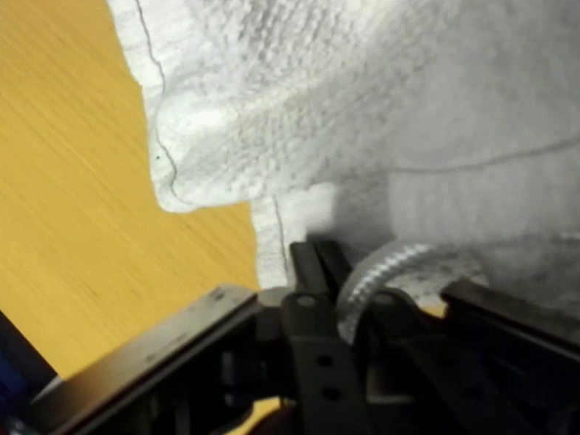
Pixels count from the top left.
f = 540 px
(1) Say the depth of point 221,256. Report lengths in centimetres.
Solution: 22.6 centimetres.
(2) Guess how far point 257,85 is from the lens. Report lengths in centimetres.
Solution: 16.1 centimetres.
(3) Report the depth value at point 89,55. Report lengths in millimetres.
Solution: 218 millimetres.
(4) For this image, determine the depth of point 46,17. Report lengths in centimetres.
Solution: 22.2 centimetres.
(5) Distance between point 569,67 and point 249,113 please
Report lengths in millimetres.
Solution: 99 millimetres.
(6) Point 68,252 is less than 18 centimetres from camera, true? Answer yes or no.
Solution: No.
